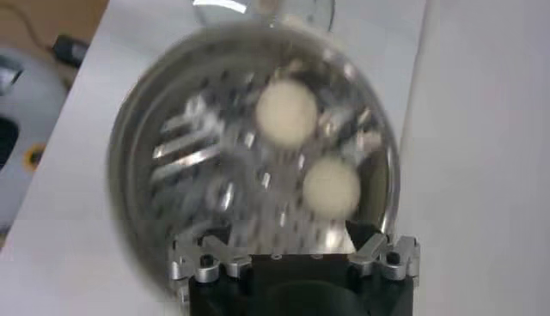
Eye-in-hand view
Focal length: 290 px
depth of point (320, 262) Answer: 6.3 in.
I'm trying to figure out if point (278, 190) or point (117, 186) is closer to the camera. Which? Answer: Point (117, 186).
Estimate the camera's range to point (278, 103). Answer: 12.1 in.
Which has more distance from the camera: point (141, 185) or point (106, 89)? Answer: Point (106, 89).
What is the direct line distance between point (240, 213) and point (106, 89)? Answer: 11.8 in.
From this vantage point, how far off is point (240, 213)? Answer: 12.9 in.
